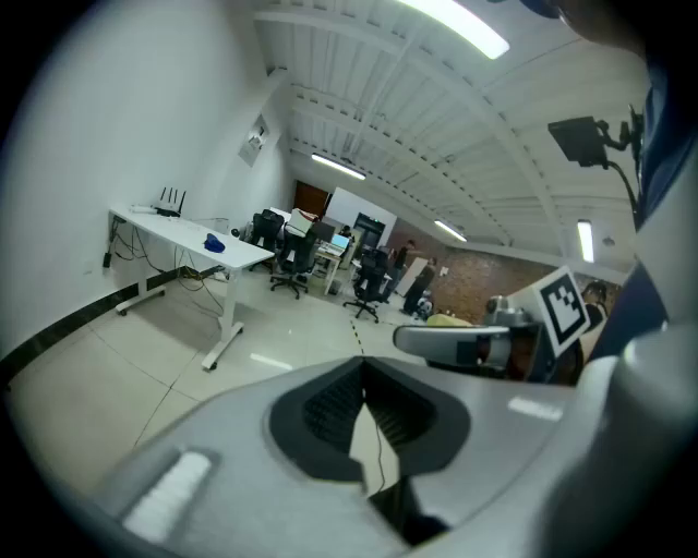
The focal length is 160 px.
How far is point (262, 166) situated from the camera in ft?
6.732

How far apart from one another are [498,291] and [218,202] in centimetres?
565.2

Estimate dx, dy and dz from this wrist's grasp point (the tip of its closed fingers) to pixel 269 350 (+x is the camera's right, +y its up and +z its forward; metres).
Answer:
(-0.720, -0.552, 1.102)

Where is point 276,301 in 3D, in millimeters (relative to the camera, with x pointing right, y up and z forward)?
(-1043, -311, 2031)

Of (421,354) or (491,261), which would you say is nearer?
(421,354)

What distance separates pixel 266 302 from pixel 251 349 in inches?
33.56

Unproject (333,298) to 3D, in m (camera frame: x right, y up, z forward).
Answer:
(-0.409, -0.371, 2.965)

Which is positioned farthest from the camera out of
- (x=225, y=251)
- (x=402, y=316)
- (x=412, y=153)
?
(x=402, y=316)

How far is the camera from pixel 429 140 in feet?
5.990

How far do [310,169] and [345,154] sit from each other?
114.9 cm

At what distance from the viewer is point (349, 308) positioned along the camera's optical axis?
279.2cm

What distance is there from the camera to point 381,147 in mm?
2192

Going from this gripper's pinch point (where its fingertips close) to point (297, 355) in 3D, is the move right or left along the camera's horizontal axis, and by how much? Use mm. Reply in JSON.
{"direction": "left", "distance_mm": 514}

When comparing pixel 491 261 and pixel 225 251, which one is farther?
pixel 491 261

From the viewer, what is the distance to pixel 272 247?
8.790ft

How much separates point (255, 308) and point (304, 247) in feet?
3.477

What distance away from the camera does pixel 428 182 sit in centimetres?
297.1

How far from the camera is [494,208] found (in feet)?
8.367

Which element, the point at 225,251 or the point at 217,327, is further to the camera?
the point at 217,327

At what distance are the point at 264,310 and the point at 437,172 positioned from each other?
11.173ft

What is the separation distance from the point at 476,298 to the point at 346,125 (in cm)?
484.7

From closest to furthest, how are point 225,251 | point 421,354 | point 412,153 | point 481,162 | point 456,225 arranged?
point 421,354
point 225,251
point 481,162
point 412,153
point 456,225

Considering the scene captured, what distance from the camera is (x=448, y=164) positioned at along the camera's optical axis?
6.962 ft

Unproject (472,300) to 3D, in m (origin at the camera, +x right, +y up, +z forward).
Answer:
(3.212, -0.618, 3.939)

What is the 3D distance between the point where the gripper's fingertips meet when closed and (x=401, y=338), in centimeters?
4.0

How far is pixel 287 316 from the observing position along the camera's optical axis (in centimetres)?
181.5

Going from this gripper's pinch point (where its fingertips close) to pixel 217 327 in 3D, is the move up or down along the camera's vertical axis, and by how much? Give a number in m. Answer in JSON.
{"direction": "down", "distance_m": 0.369}
